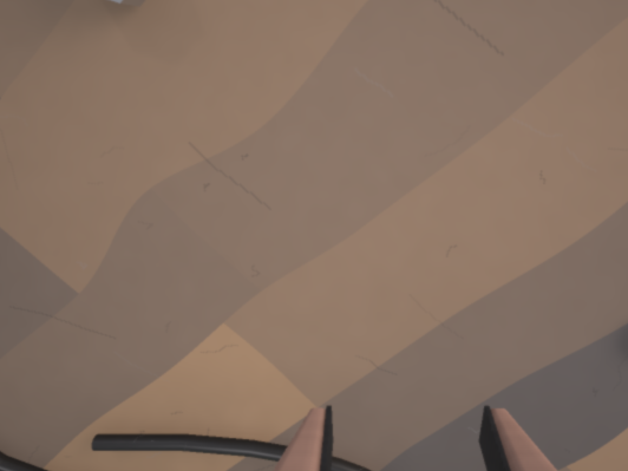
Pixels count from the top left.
<question>How much distance separates the camera from the spot at pixel (151, 178)? [centimeters] Roughly is fine. Reply in plain English.</question>
<answer>Close to 11 cm.</answer>
<question>is the spot at pixel (207, 247) nearer to camera compared to the spot at pixel (602, 135)
(Y/N)</question>
<answer>N</answer>
<question>In terms of depth, which comes first from the camera: the spot at pixel (309, 84) or the spot at pixel (523, 368)? Reply in plain English.</question>
<answer>The spot at pixel (309, 84), it seems.</answer>
<question>Distance between the spot at pixel (309, 84) and the spot at pixel (12, 252) please
[centimeters] Roughly is fine. Reply in plain English.</question>
<answer>My estimate is 9 cm.</answer>
<question>How far away from the viewer does the spot at pixel (374, 215) sit? [centimeters] Roughly is fine. Reply in plain English.</question>
<answer>Close to 11 cm.</answer>
